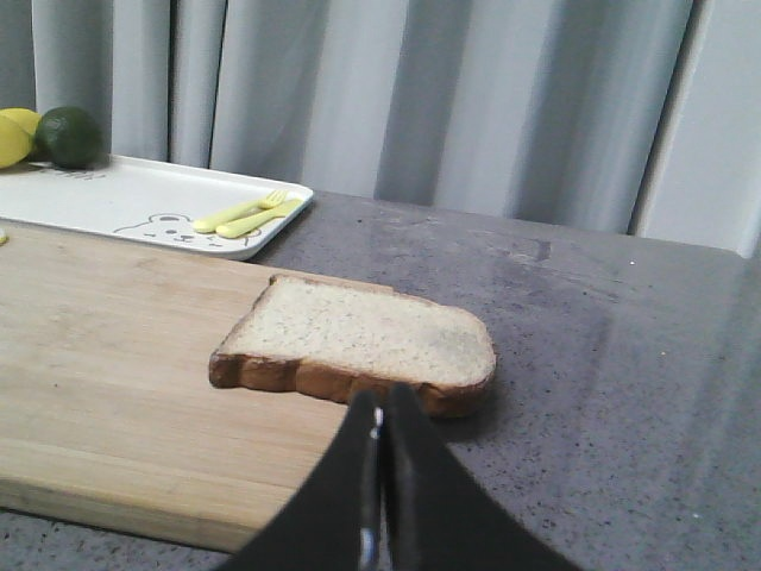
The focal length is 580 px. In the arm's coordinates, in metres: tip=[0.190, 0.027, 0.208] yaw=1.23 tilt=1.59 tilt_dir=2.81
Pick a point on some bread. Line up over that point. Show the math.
Bread: at (324, 339)
Going straight down, the gripper lands: below the image
Error right in the image ≈ -0.027 m
Error up in the image ≈ 0.178 m
Image right, in the arm's axes = (cos(yaw), sin(yaw)) = (cos(1.23), sin(1.23)) = (0.334, 0.942)
Image up, in the arm's axes = (-sin(yaw), cos(yaw)) = (-0.942, 0.334)
Move = error right × image right + error up × image up = -0.027 × (0.334, 0.942) + 0.178 × (-0.942, 0.334) = (-0.177, 0.034) m
New position = tip + move = (0.190, 0.027) + (-0.177, 0.034) = (0.013, 0.061) m
Distance to move = √((-0.177)² + 0.034²) = 0.180 m
Lined up to begin with (within 0.02 m)? 0.180 ≥ 0.02, so no
